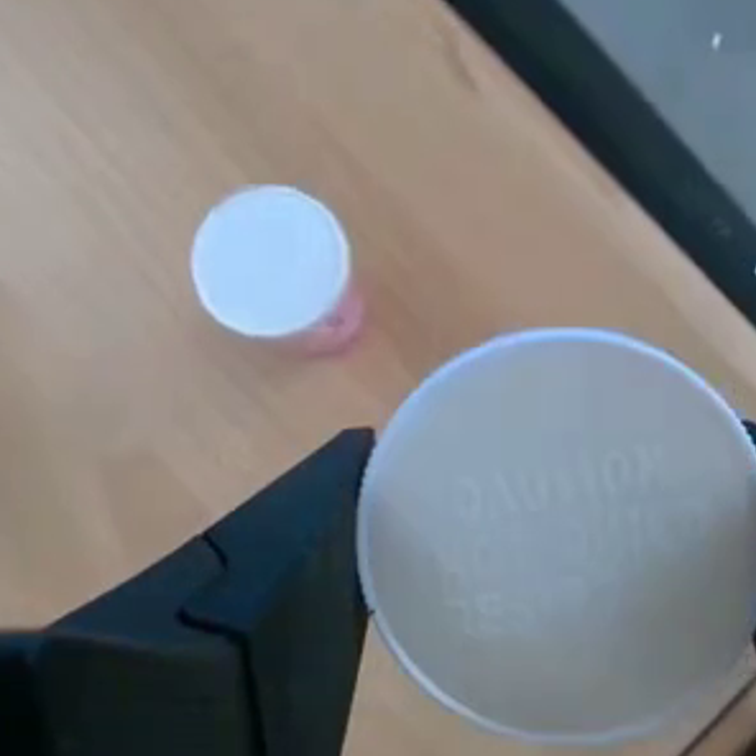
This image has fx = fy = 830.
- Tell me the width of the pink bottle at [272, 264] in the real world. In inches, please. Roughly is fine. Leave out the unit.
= 1
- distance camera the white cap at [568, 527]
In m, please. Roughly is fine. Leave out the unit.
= 0.09
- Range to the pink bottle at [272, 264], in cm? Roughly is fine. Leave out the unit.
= 14
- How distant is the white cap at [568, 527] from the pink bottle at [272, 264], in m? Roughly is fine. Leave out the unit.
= 0.07
